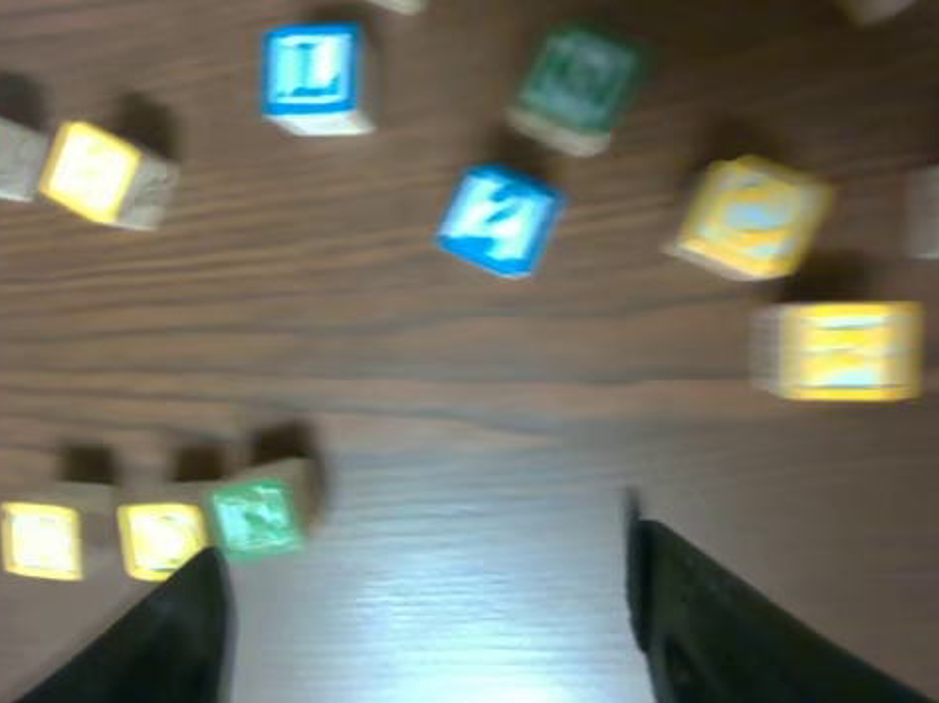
Q1. If the gripper visits the yellow-topped cube at (761, 206) and then comes home, is the homeward part of the trip rightward as seen from the wrist camera?
Options: yes | no
A1. no

Q2. A scanner reads this picture one horizontal line at a time, beginning with the bottom line. Which of the yellow-topped cube at (761, 206) or the green-lettered cube at (585, 78) does it reach first?
Options: the yellow-topped cube | the green-lettered cube
A2. the yellow-topped cube

Q3. If a tool sits on the left side of the yellow-topped cube at (761, 206) in the camera's view and pushes it sideways, will the yellow-topped cube at (761, 206) move away from the gripper?
Options: yes | no
A3. yes

Q4. If a vertical line through the gripper splits the frame and I delete the piece lacking the green-lettered cube at (585, 78), is it the left or right piece that gets deleted?
Options: right | left
A4. left

Q5. Spin the picture half a turn in its own plane. Which side of the yellow cube at (38, 525) is the green-lettered cube at (585, 78) on then, left or right?
Options: right | left
A5. left

